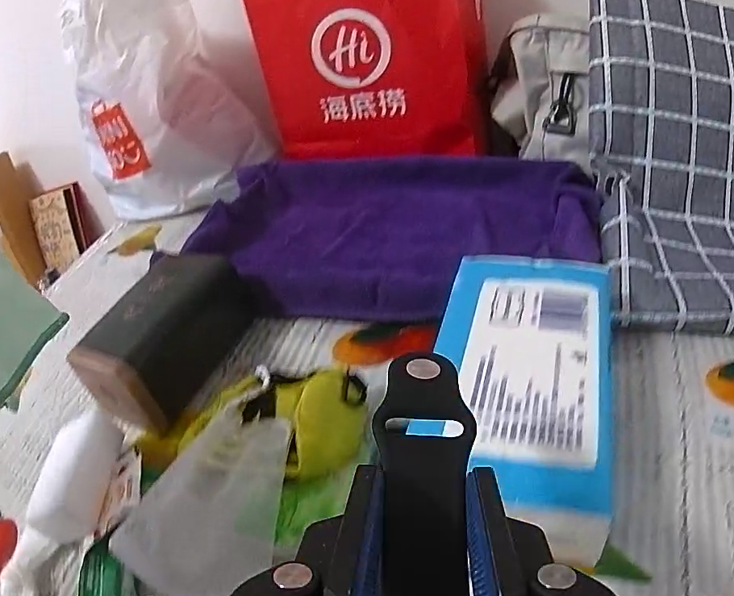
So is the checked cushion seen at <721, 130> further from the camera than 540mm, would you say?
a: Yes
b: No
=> b
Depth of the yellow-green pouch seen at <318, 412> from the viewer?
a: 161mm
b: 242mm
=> b
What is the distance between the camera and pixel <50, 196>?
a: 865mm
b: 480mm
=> a
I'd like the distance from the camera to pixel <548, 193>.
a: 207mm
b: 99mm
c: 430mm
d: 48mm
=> c
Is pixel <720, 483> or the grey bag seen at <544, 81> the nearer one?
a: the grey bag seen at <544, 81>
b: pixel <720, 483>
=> b
